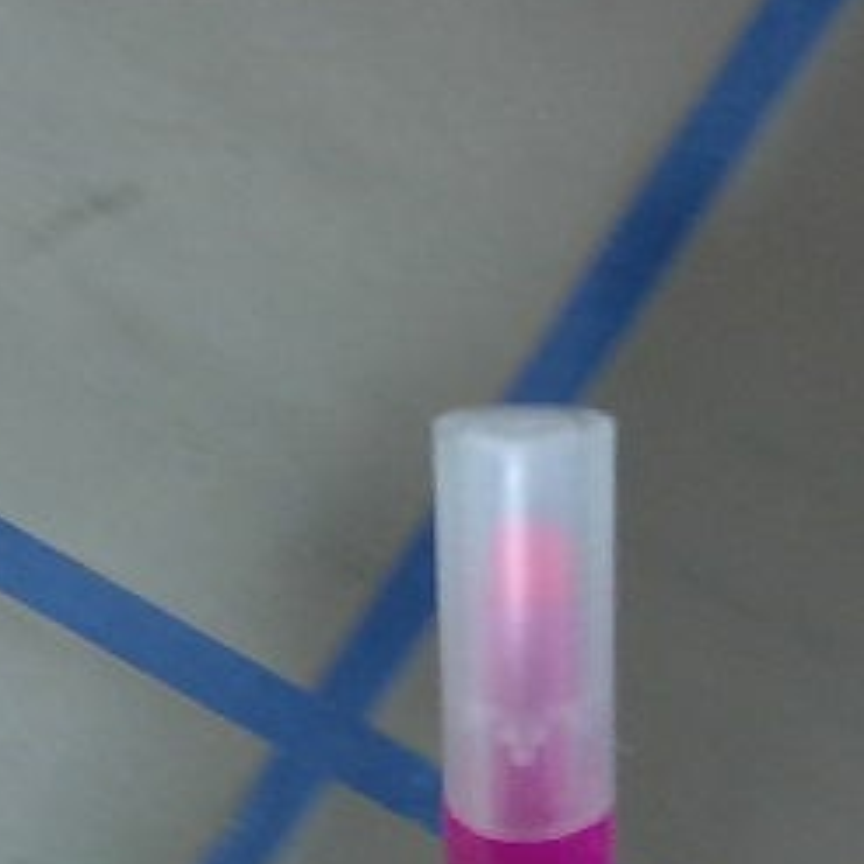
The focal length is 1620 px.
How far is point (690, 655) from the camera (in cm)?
24.6
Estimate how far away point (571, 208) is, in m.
0.23
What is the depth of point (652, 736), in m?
0.25
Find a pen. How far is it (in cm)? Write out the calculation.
Position in the image: (526, 473)
Edge pixels: (449, 850), (610, 850)
Size in pixels = 610 − 449 = 161 px
Real size ≈ 1.5 cm
Distance from the camera = focal length × real size / size in pixels = 1620 × 1.5 / 161 = 15.1 cm
